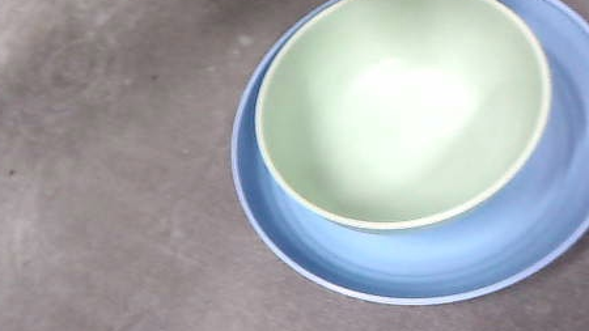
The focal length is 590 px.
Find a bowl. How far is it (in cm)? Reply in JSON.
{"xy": [403, 104], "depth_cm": 34.4}
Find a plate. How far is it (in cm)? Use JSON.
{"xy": [441, 261], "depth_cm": 30.4}
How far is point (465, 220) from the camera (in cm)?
31.0
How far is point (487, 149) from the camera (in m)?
0.31
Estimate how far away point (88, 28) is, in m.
0.46
